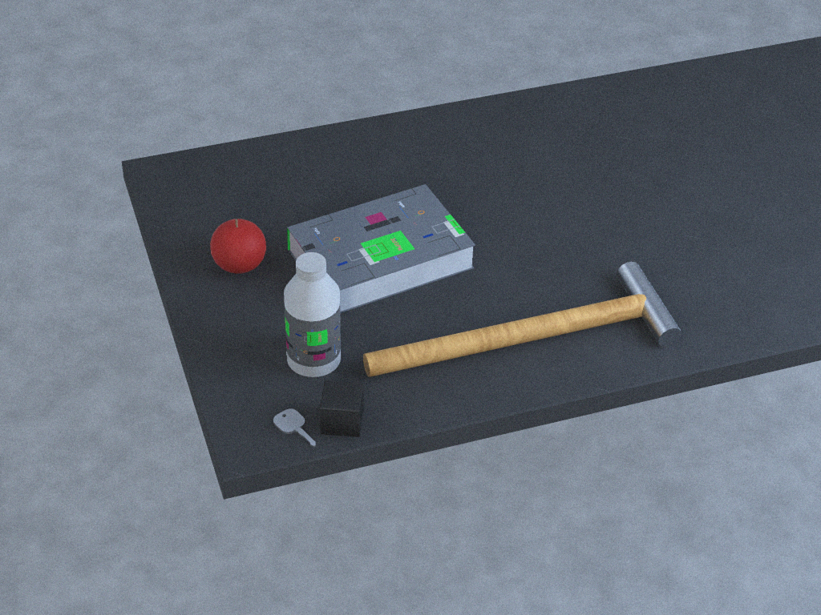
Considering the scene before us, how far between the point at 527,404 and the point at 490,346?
8.0cm

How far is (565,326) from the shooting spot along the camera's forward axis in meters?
1.692

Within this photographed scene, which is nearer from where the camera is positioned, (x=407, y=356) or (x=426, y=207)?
(x=407, y=356)

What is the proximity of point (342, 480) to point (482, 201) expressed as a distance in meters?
0.892

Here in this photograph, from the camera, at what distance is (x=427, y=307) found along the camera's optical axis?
173.5 centimetres

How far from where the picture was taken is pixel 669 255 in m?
1.805

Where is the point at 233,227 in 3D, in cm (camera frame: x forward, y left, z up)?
(173.9, 19.2, 8.7)

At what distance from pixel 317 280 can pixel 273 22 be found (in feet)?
7.011

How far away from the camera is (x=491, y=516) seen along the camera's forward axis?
101.84 inches

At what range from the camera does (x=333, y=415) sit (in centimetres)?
157.6

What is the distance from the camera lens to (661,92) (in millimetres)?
2034

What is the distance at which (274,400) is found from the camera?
5.348 feet

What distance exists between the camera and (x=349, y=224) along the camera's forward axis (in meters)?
1.780

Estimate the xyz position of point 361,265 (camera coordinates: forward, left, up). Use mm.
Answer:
(1731, 53, 46)

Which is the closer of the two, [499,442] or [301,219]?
[301,219]

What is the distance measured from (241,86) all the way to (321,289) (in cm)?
191.9
